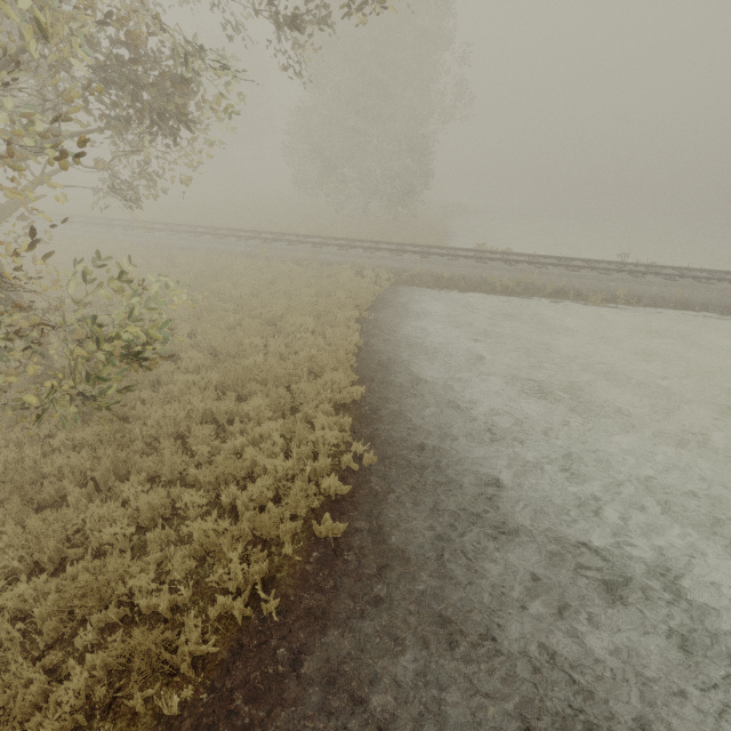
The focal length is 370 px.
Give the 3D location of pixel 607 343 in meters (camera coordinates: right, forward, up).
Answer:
(8.63, 13.05, 0.80)

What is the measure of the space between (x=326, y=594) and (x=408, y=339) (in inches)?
325

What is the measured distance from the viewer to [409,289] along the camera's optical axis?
1625cm

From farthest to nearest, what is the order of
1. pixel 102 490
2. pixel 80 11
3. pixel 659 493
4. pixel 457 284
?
pixel 457 284 > pixel 659 493 > pixel 102 490 > pixel 80 11

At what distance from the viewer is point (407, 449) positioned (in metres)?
7.51

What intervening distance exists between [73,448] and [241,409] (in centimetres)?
317

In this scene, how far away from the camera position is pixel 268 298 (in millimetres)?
13484

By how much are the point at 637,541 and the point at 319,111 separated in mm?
27413

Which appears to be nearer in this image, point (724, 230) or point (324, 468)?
point (324, 468)

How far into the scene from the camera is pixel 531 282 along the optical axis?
16469 mm

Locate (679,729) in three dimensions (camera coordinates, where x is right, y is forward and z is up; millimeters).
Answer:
(3475, 4051, -4032)

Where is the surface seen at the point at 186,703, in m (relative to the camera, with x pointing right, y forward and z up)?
(-1.93, 3.95, -3.65)

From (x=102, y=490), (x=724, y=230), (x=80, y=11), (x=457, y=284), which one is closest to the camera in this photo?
(x=80, y=11)

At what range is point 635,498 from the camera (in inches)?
270

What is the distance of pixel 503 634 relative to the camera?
4.72m

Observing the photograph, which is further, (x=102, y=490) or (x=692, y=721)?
(x=102, y=490)

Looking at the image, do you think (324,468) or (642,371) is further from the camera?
(642,371)

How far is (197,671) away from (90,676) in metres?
1.14

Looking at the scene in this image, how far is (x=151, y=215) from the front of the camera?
27141 millimetres

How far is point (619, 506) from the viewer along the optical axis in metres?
6.67

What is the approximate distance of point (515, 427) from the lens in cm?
841

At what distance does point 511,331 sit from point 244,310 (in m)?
9.30
